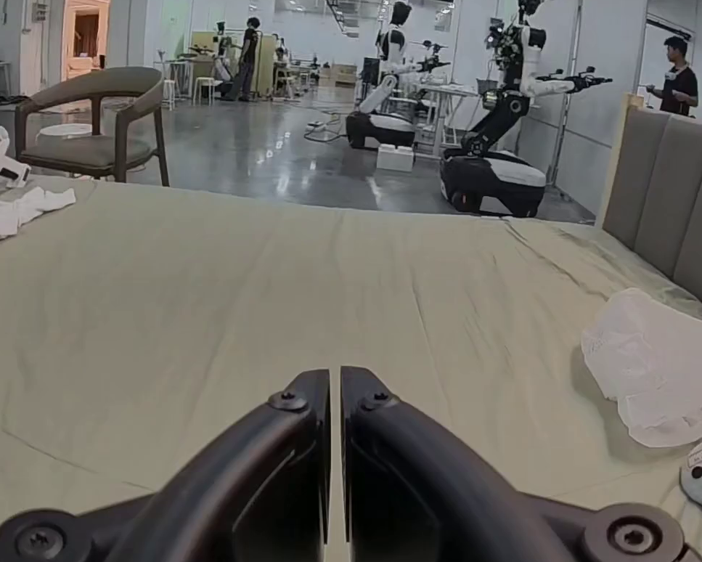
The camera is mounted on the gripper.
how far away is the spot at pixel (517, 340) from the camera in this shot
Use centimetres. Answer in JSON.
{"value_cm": 56.5}
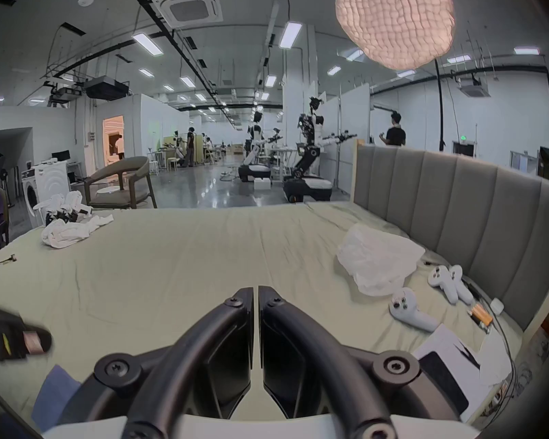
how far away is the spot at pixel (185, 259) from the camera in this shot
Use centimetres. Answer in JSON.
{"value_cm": 54.8}
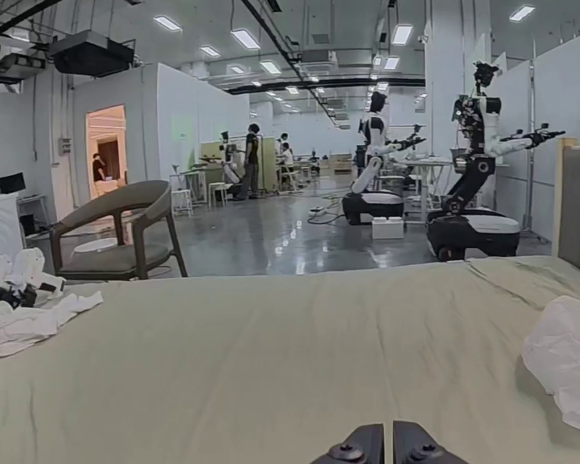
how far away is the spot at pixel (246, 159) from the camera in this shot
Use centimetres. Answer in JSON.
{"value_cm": 733.2}
